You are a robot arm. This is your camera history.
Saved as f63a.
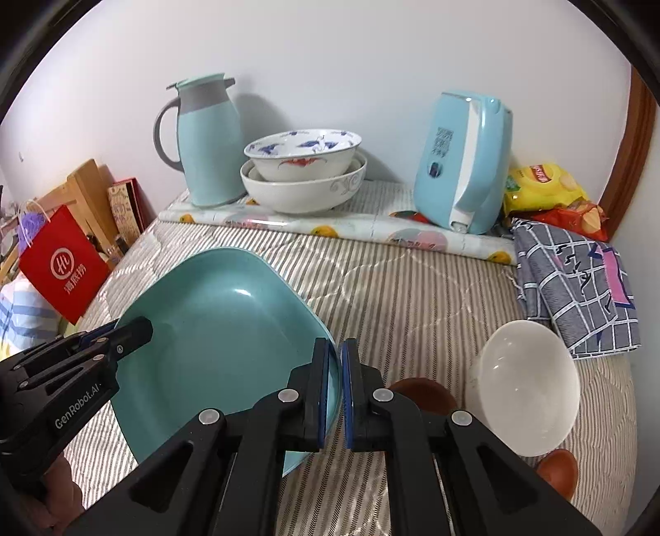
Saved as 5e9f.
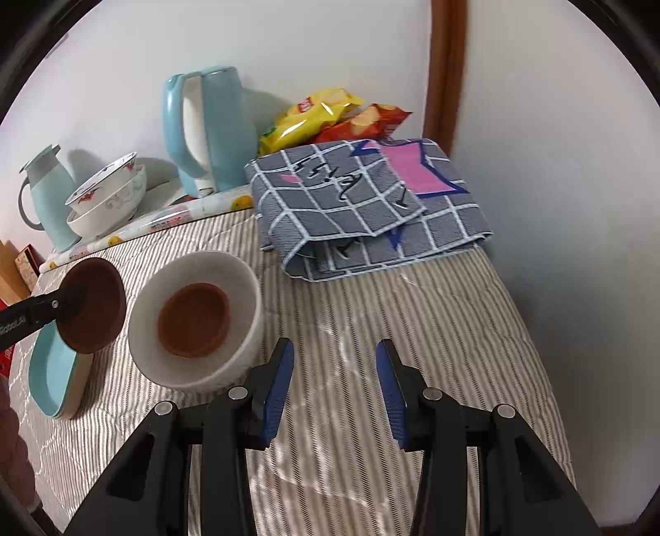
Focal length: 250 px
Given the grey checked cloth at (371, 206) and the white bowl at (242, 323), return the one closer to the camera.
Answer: The white bowl
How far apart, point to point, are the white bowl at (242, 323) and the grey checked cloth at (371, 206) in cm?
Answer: 18.4 centimeters
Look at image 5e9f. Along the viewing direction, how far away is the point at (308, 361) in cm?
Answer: 20.4 centimeters
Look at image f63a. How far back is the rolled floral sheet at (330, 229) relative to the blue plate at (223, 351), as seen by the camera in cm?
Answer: 18.8 centimeters
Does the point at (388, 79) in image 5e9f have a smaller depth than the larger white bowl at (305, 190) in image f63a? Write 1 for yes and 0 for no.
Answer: 0
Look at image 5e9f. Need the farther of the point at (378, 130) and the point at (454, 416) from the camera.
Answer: The point at (378, 130)
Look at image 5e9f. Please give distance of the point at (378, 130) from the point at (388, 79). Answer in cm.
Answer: 23.2 centimeters
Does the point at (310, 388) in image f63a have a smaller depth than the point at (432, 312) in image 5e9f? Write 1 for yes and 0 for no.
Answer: 1
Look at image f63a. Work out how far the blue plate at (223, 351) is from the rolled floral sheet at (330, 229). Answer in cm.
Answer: 22.7 centimeters
